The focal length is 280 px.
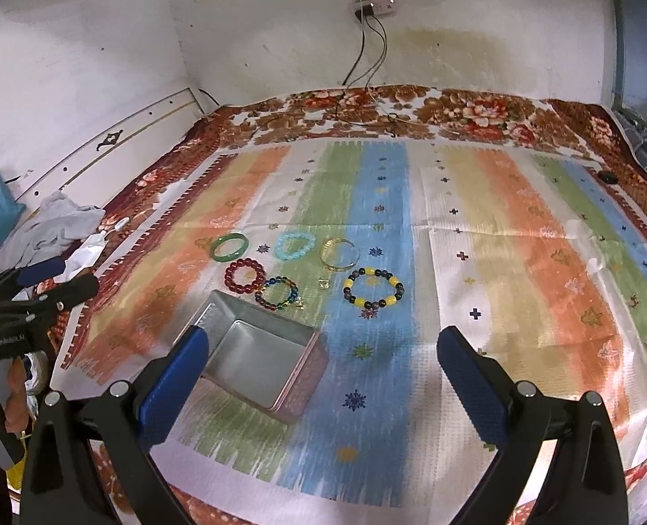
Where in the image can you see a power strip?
[373,5]

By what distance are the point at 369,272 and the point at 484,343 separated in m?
0.19

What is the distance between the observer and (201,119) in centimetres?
115.6

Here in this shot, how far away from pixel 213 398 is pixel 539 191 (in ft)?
2.40

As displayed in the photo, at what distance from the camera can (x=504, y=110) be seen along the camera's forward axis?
758 mm

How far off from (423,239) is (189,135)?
1.17m

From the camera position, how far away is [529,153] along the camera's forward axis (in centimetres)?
63.4

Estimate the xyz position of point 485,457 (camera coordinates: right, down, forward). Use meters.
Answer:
(0.153, 0.188, 0.186)

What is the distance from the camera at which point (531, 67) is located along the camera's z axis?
0.71 meters

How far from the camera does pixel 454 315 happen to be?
0.32 m

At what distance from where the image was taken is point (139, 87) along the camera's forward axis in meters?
0.88

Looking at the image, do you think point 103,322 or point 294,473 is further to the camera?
point 103,322

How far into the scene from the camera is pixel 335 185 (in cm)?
60.0

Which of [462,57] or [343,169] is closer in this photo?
[343,169]

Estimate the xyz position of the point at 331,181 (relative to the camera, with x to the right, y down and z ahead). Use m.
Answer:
(0.018, -0.181, 0.614)

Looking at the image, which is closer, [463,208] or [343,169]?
[463,208]

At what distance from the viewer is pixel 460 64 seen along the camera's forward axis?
838 mm

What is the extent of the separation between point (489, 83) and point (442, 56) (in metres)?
0.23
